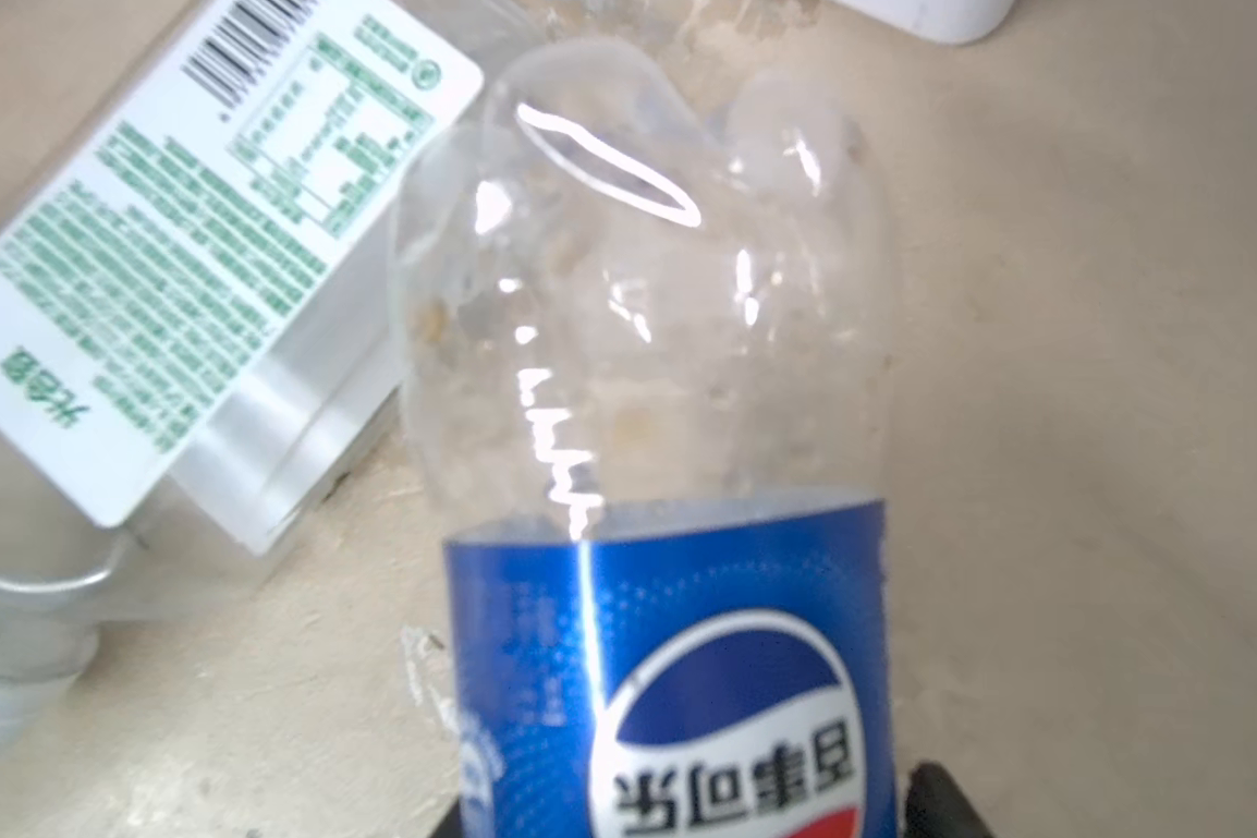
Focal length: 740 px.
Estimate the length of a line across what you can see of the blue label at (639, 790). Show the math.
Real span ≈ 4.2 cm
Edge pixels: (463, 802), (893, 775)
Apparent span = sqrt((893 - 463)^2 + (802 - 775)^2) = 431 px
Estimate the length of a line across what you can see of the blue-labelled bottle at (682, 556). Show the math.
Real span ≈ 4.3 cm
Edge pixels: (446, 566), (882, 549)
Apparent span = sqrt((882 - 446)^2 + (566 - 549)^2) = 436 px
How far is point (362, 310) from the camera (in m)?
0.13
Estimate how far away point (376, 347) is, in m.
0.14
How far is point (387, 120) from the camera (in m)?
0.13
